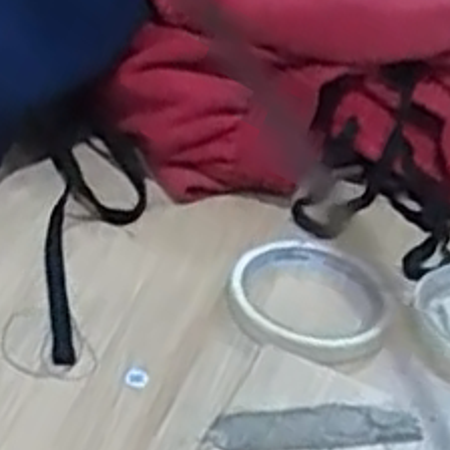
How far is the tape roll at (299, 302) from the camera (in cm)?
66.7
